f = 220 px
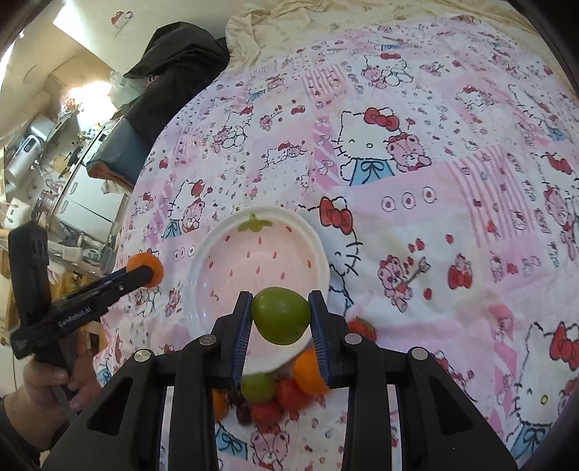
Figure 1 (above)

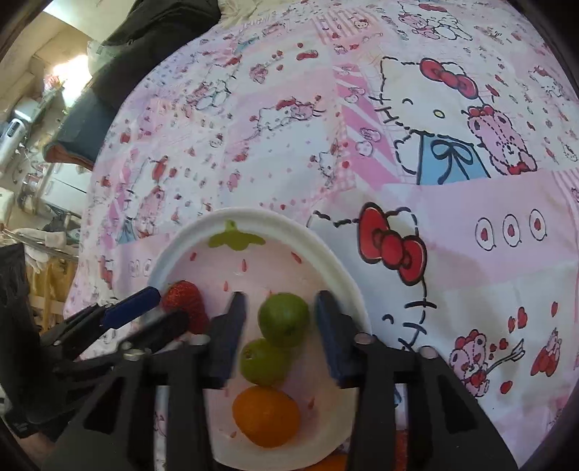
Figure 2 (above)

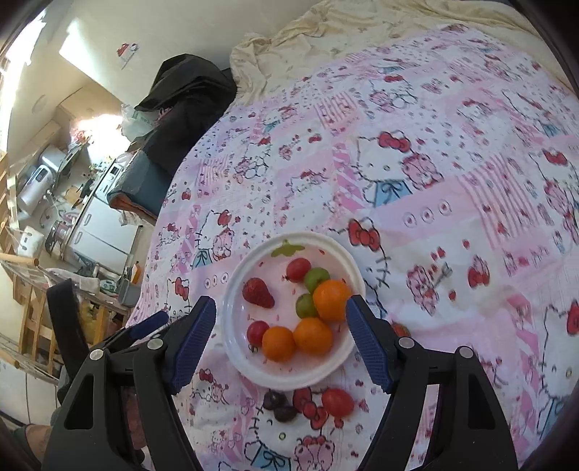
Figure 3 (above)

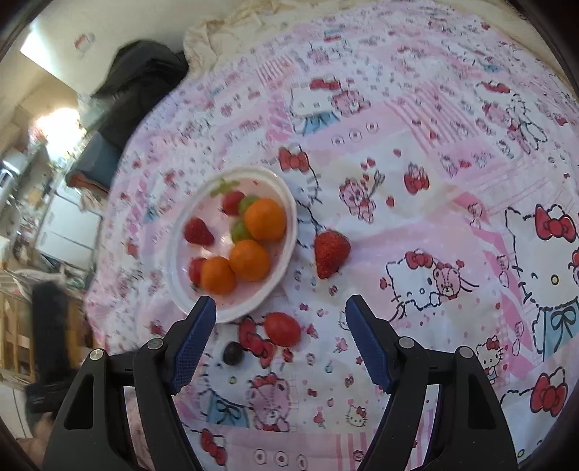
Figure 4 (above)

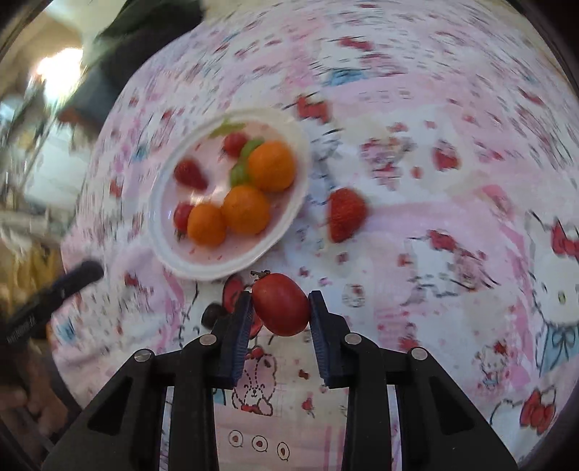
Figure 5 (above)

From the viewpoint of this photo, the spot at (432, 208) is 6 inches away.
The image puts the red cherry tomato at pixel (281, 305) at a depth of 4 inches.
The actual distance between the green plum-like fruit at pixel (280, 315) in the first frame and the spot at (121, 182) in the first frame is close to 24 inches.
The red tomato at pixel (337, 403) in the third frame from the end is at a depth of 7 inches.
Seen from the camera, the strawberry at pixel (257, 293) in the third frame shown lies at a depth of 11 inches.
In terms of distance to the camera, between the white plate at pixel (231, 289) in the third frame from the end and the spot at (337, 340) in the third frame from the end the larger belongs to the white plate at pixel (231, 289) in the third frame from the end.
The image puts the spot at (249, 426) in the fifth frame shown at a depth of 5 inches.
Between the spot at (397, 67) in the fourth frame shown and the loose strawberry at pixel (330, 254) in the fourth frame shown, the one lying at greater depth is the spot at (397, 67) in the fourth frame shown.
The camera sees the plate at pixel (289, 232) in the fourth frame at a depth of 9 inches.
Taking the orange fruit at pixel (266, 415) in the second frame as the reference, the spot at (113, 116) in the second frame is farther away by 10 inches.
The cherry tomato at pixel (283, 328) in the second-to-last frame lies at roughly 7 inches from the camera.
